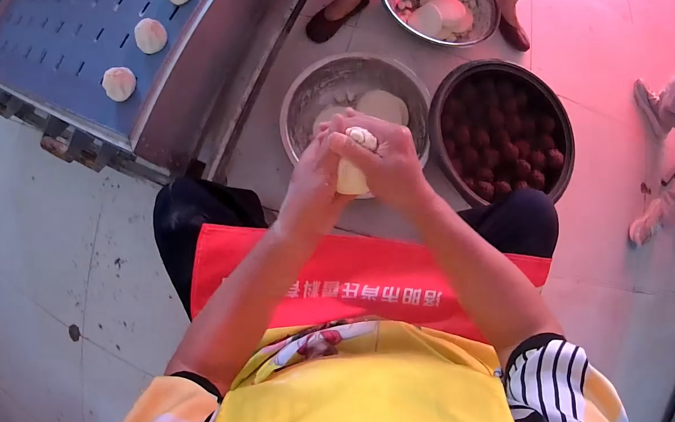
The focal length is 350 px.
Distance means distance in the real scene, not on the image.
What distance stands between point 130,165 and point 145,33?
30.5 cm

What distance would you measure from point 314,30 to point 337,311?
2.559ft

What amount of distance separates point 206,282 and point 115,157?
0.483 meters

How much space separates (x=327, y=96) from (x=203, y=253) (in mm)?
628

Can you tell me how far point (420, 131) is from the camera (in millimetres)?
853

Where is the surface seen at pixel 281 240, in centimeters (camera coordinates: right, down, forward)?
(-5.4, 2.9, 33.7)

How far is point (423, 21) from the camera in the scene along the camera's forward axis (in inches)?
36.38

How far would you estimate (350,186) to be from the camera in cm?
36.0

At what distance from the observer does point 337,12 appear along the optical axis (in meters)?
0.876

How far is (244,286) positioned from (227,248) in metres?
0.143

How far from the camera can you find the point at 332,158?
0.349m

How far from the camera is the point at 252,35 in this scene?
72.1cm

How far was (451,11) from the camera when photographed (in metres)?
0.909

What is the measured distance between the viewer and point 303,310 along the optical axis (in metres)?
0.518

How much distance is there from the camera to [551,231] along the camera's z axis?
1.619ft

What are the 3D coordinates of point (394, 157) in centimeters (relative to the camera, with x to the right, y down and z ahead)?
(5.3, -5.0, 32.7)

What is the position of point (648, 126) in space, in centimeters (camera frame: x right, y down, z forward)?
(129.9, -31.7, 100.7)

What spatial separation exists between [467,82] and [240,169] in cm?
65.9
